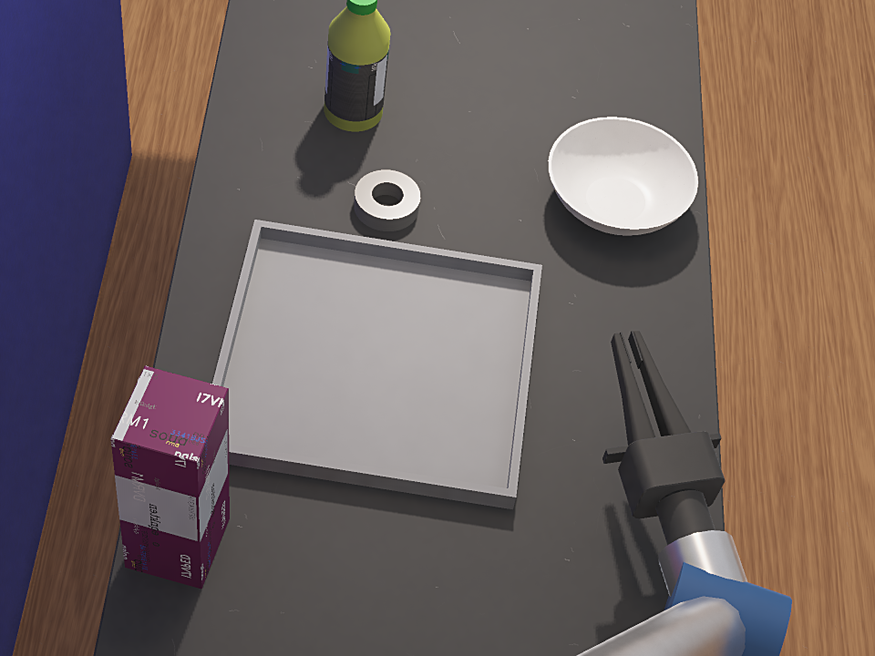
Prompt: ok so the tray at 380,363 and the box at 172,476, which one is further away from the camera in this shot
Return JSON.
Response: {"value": "tray"}

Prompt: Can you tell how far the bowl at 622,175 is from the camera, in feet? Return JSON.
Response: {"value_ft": 5.6}

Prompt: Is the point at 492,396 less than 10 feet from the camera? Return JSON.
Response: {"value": true}

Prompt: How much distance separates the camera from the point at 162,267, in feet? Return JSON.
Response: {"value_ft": 8.4}

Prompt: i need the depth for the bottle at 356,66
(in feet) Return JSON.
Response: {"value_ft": 5.4}

